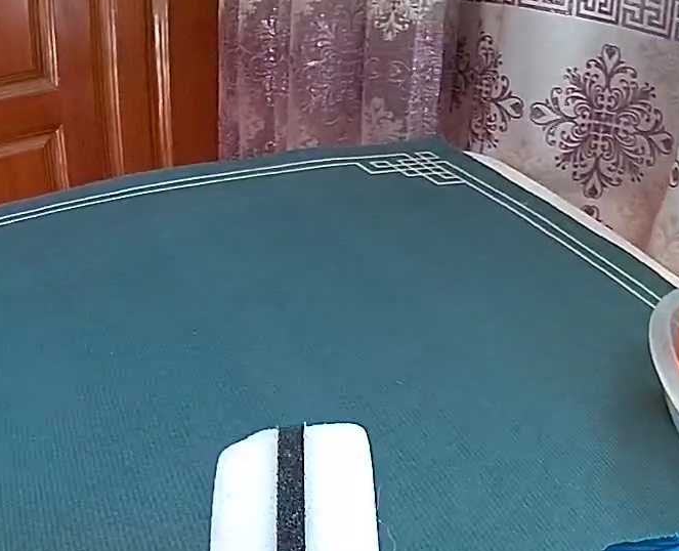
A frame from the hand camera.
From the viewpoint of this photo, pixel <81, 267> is 34.4 centimetres away.
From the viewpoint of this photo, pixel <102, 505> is 19.9 centimetres away.
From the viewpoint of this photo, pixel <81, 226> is 39.3 centimetres away.
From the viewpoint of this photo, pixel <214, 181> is 46.8 centimetres away.
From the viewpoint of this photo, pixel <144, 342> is 28.5 centimetres away.
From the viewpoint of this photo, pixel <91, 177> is 92.6 centimetres away.
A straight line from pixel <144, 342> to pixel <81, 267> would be 9.1 centimetres long.
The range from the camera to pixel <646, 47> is 49.6 centimetres.
